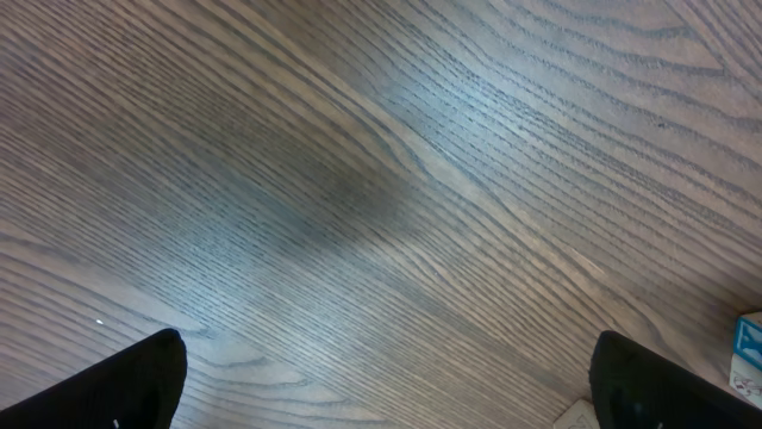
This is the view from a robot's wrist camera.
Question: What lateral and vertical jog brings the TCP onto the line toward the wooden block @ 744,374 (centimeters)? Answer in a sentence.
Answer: Getting the TCP in line with the wooden block @ 744,374 takes 24.3 cm to the right and 13.7 cm down.

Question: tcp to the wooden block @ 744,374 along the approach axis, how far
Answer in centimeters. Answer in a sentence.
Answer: The approach depth from the fingertips to the wooden block @ 744,374 is about 11.4 cm.

